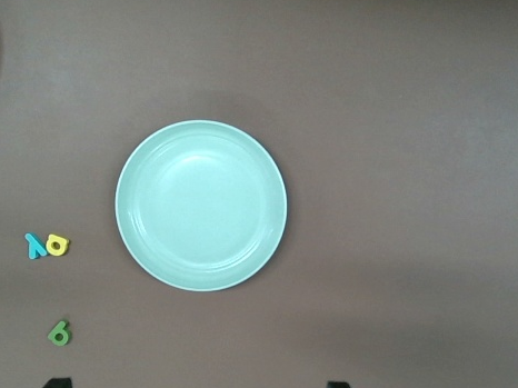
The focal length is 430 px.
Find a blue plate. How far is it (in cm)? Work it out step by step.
Location: (200, 194)
Opposite edges: (116, 205), (286, 205)
Apparent span = 286 - 116 = 170 px
True span ≈ 19.7 cm
Depth = focal length * true span / apparent span = 430 * 19.7 / 170 = 49.8 cm
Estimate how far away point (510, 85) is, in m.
0.48
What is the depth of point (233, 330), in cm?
54.5
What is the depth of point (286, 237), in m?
0.52
